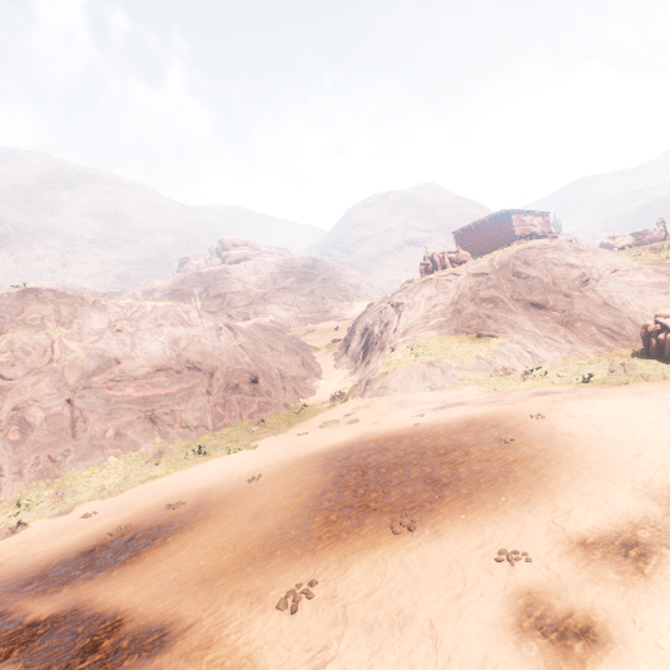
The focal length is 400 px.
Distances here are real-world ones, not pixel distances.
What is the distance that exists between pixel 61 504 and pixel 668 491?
19590 mm

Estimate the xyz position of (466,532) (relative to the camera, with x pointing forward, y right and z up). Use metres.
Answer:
(7.68, 2.50, -3.71)

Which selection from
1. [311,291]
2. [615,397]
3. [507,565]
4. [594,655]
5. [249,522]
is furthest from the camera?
[311,291]

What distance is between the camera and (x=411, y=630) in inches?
221

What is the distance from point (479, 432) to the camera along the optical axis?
1356 cm

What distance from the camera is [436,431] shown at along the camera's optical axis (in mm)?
14952

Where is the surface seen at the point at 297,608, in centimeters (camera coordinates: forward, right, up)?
(671, -58, -434)

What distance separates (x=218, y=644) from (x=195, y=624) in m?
0.83

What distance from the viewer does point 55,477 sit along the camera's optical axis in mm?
19924

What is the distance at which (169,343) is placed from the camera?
27662mm

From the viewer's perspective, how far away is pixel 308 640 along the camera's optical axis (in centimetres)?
597

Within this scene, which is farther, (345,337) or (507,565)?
(345,337)

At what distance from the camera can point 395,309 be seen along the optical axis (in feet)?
111

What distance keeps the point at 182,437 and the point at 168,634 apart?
671 inches

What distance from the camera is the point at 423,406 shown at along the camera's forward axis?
64.6 feet

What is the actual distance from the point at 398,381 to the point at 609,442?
1328cm

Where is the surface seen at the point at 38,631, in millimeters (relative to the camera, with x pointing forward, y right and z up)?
(7979, -5444, -5441)

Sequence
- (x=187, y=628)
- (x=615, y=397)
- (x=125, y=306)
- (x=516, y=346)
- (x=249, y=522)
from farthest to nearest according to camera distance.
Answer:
(x=125, y=306), (x=516, y=346), (x=615, y=397), (x=249, y=522), (x=187, y=628)

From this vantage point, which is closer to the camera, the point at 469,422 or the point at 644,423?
the point at 644,423

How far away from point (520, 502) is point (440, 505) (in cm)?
169

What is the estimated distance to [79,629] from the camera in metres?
7.70

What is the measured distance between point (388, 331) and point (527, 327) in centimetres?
1064

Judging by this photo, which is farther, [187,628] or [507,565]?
[187,628]
